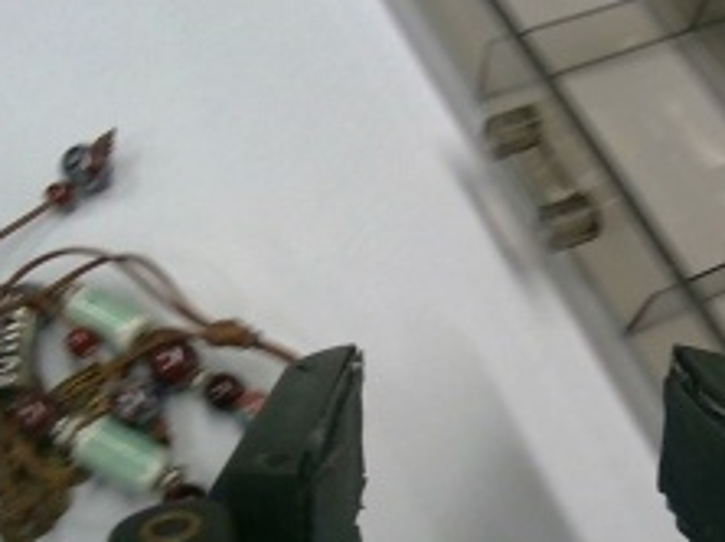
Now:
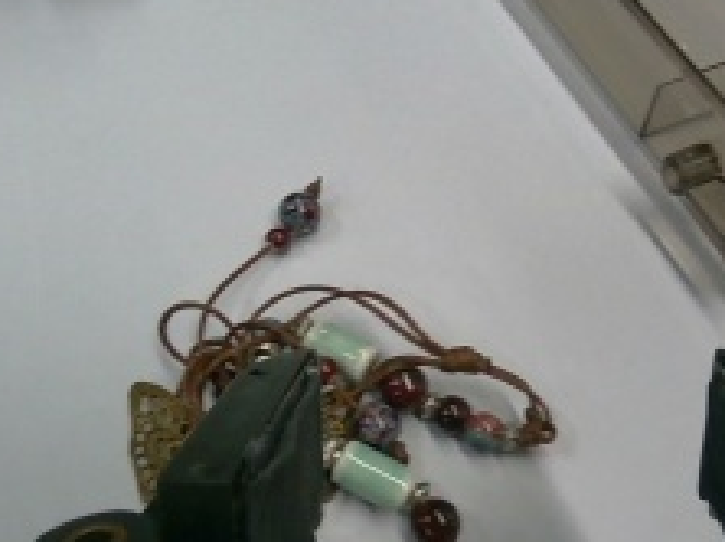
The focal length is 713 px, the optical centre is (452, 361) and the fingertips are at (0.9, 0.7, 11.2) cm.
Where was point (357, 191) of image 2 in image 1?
[162, 145]
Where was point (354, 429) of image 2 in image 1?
[110, 406]
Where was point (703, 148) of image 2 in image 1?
[525, 112]
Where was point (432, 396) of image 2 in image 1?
[203, 372]
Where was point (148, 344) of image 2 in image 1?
out of view
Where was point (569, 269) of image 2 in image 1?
[382, 238]
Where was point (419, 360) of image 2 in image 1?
[186, 333]
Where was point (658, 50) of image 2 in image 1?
[481, 6]
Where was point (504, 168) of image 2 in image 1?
[326, 126]
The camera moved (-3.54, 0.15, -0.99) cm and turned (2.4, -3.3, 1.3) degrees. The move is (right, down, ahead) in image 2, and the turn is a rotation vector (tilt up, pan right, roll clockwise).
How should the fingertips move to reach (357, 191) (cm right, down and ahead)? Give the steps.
In image 1: (162, 145)
Lens distortion: small
With the camera's turn undone = (162, 145) rotated by (-2.4, 3.3, -1.3) degrees = (207, 187)
Parallax in x = 207 - 357 = -150 px
Pixels from centre = 207 - 452 = -245 px
Depth = (focal length * move right - pixels from centre * move ahead) / parallax = (713 * (-3.54) - (-245) * (-0.99)) / (-150) = (-2524.02 - 242.55) / (-150) = -2766.57 / (-150) = 18.4 cm
Right of the camera = (x - centre x) * depth / focal length = (357 - 452) * 18.4 / 713 = -2.5 cm
Down from the camera = (y - centre y) * depth / focal length = (191 - 361) * 18.4 / 713 = -4.4 cm
Offset = (right, down, depth) - fingertips = (-2.5, -4.4, 18.4) - (0.9, 0.7, 11.2) = (-3.4, -5.1, 7.2) cm
Between the fingers? no
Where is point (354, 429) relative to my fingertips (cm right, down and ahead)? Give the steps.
In image 1: (110, 406)
Lens distortion: small
With the camera's turn undone = (110, 406) rotated by (-2.4, 3.3, -1.3) degrees = (159, 442)
Parallax in x = 159 - 354 = -195 px
Pixels from centre = 159 - 452 = -293 px
Depth = (focal length * move right - pixels from centre * move ahead) / parallax = (713 * (-3.54) - (-293) * (-0.99)) / (-195) = (-2524.02 - 290.07) / (-195) = -2814.09 / (-195) = 14.4 cm
Right of the camera = (x - centre x) * depth / focal length = (354 - 452) * 14.4 / 713 = -2.0 cm
Down from the camera = (y - centre y) * depth / focal length = (429 - 361) * 14.4 / 713 = 1.4 cm
Offset = (right, down, depth) - fingertips = (-2.0, 1.4, 14.4) - (0.9, 0.7, 11.2) = (-2.9, 0.7, 3.2) cm
Between the fingers? no
